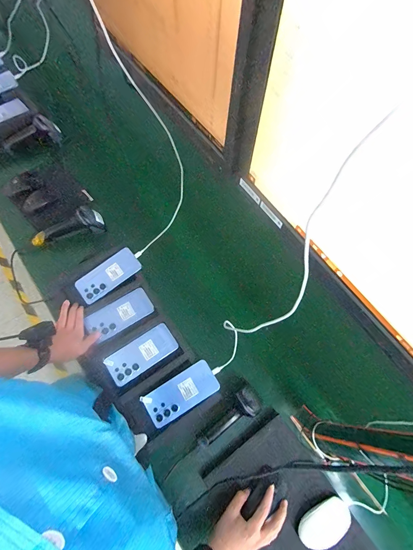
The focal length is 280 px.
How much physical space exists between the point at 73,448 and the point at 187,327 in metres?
0.425

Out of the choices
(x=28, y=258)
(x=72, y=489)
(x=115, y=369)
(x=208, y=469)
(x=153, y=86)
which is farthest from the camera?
(x=28, y=258)

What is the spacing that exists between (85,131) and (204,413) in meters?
0.910

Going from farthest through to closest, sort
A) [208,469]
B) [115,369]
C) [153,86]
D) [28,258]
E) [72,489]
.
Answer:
[28,258] > [115,369] > [208,469] > [153,86] > [72,489]

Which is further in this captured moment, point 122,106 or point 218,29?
point 122,106

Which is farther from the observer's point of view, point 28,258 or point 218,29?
point 28,258

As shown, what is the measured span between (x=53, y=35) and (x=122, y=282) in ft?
2.406

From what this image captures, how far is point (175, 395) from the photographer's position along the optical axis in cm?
63.0

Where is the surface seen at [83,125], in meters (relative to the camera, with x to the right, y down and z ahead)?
(-0.396, -0.479, 0.909)

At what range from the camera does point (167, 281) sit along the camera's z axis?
0.718 m

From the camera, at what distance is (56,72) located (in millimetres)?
878

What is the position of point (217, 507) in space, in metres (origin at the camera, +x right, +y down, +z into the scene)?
(0.021, 0.458, 0.532)

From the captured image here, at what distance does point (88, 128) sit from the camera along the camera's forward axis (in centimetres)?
90.8

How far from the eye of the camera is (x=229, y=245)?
690 mm

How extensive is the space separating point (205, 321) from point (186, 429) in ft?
0.812

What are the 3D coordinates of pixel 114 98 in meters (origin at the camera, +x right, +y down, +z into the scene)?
(-0.287, -0.548, 0.881)

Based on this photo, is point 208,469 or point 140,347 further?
point 140,347

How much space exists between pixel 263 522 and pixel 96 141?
1072 mm

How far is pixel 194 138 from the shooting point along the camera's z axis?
1.881 ft

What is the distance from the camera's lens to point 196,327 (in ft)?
2.269

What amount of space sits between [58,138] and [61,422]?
0.904m

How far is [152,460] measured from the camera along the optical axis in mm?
579

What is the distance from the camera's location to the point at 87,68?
87.3cm
